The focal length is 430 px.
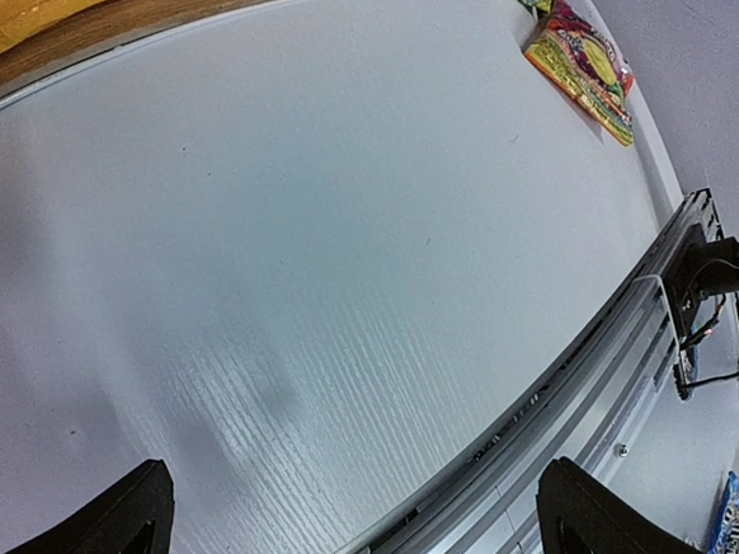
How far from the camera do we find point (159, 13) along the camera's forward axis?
0.160 m

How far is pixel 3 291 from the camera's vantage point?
12.2 centimetres

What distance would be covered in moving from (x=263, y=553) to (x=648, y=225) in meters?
0.458

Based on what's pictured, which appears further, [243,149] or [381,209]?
[381,209]

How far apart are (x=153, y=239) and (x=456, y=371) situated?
0.534 ft

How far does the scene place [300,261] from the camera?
0.623 feet

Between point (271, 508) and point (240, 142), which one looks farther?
point (240, 142)

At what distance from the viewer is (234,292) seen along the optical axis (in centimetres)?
17.2

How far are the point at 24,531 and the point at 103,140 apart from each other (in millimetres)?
162

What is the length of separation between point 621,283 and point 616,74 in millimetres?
226

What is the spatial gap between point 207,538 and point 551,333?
0.238m

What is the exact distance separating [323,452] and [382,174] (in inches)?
5.51

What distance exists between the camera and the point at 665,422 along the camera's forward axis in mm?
343

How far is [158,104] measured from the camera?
165 millimetres

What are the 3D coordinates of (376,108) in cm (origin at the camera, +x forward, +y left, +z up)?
(22.8, -0.4, 9.3)

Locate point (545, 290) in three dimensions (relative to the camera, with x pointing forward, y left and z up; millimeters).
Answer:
(278, -119, -9)

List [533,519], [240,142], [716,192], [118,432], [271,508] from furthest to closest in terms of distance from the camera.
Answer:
1. [716,192]
2. [533,519]
3. [240,142]
4. [271,508]
5. [118,432]

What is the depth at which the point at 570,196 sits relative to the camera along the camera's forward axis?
31.7cm

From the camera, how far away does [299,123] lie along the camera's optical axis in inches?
7.91

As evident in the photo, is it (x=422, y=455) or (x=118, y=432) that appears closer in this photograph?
(x=118, y=432)

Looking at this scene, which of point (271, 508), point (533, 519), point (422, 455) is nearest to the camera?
point (271, 508)

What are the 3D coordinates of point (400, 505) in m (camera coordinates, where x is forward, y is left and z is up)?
(0.194, -0.016, -0.113)

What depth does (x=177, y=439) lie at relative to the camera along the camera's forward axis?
14.9cm
